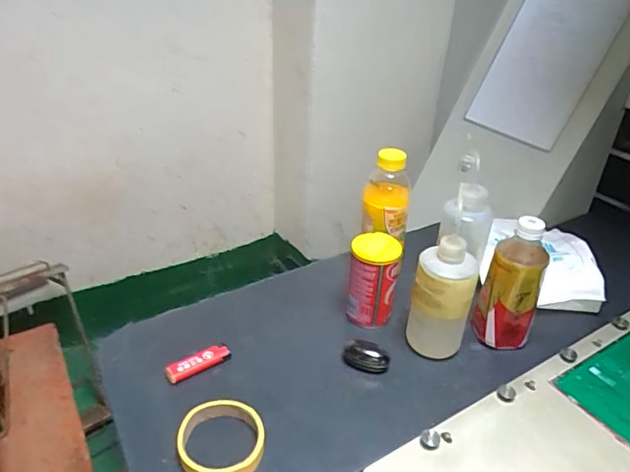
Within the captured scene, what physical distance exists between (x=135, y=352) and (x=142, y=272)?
121.7 centimetres

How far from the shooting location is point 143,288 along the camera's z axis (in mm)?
1764

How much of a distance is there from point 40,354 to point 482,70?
111.6 centimetres

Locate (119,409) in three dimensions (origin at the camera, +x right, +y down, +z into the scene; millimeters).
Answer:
(-224, 199, 554)

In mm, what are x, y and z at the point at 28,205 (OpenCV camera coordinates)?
(-929, -100, 1557)

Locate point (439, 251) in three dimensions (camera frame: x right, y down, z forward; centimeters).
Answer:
(14.8, 1.9, 57.4)

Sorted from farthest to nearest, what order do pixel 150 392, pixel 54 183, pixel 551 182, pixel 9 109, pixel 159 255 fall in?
1. pixel 159 255
2. pixel 54 183
3. pixel 9 109
4. pixel 551 182
5. pixel 150 392

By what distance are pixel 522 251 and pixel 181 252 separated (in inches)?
57.67

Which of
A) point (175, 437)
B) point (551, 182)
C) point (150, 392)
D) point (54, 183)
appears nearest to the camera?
point (175, 437)

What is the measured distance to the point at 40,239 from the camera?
1578 millimetres

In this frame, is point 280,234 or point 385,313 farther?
point 280,234

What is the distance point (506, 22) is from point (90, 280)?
148.3 centimetres

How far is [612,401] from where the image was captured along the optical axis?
22.31 inches

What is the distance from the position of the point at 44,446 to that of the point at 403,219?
2.482ft

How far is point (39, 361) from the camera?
1039 mm

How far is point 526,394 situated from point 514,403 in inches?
0.98

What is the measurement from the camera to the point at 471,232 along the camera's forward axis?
0.698m

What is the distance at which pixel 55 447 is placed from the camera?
34.38 inches

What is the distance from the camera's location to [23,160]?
5.055 feet

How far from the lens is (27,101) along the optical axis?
4.657 ft

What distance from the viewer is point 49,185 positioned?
1570 millimetres

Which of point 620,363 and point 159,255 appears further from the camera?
point 159,255
